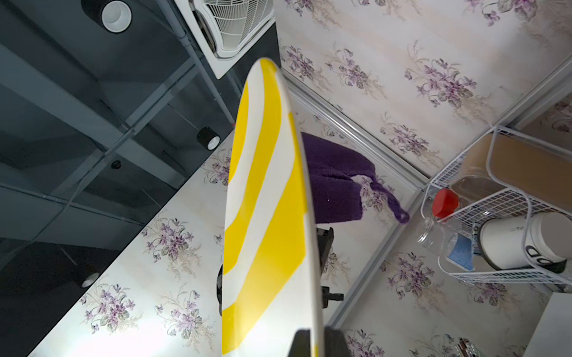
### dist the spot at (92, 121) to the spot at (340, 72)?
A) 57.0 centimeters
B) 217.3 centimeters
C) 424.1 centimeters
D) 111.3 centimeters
B) 217.3 centimeters

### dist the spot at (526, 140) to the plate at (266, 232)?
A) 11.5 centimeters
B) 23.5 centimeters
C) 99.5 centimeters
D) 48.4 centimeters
D) 48.4 centimeters

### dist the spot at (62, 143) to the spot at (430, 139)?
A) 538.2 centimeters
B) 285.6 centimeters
B) 285.6 centimeters

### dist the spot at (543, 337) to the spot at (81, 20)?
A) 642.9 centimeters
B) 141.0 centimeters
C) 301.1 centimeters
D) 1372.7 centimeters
C) 301.1 centimeters

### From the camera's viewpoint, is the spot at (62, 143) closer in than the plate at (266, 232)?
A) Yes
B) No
B) No

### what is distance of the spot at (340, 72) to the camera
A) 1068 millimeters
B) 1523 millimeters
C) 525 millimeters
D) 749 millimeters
D) 749 millimeters

